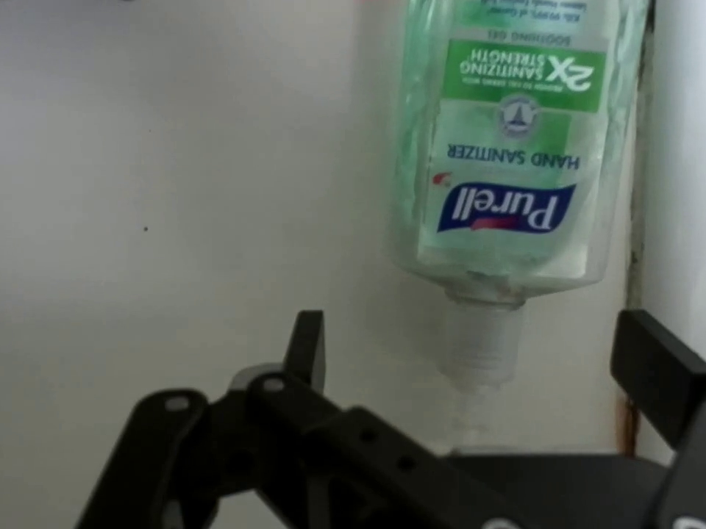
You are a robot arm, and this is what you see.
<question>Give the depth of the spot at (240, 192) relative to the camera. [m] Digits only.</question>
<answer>0.203</answer>
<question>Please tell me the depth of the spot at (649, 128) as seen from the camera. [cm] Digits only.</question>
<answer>18.8</answer>
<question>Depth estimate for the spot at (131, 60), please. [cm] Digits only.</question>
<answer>20.1</answer>
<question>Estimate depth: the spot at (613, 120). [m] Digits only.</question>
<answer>0.162</answer>
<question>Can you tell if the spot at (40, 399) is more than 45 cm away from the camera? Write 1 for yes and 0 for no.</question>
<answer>0</answer>
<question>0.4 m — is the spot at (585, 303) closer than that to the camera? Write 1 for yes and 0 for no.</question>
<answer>1</answer>
